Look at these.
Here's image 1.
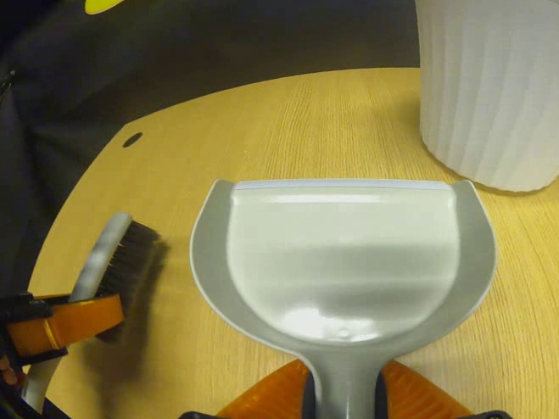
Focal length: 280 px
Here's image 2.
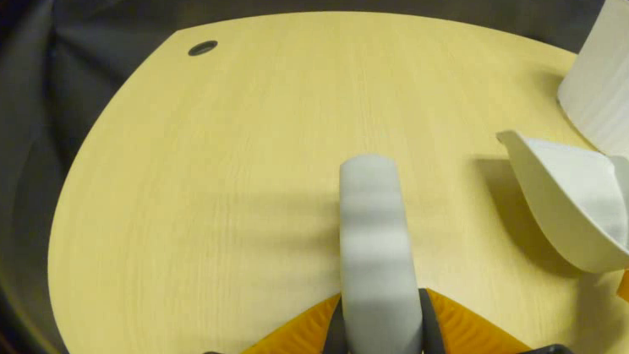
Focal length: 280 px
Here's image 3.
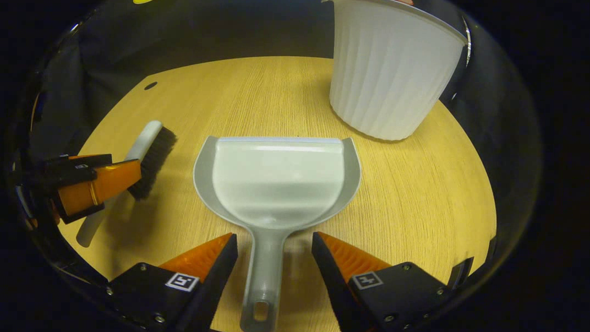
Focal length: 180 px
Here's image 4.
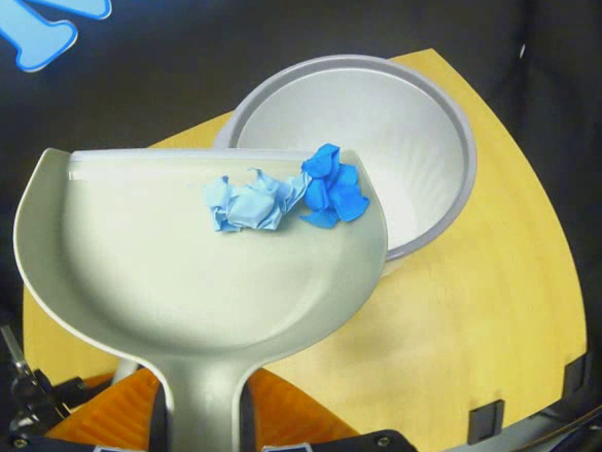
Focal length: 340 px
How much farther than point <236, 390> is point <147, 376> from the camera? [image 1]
approximately 0.8 inches
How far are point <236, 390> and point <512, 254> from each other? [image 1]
approximately 8.6 inches
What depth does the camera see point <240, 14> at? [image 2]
approximately 17.4 inches
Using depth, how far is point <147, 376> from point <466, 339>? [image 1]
approximately 9.1 inches
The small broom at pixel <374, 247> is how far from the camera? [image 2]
approximately 4.9 inches
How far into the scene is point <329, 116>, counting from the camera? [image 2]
approximately 11.2 inches
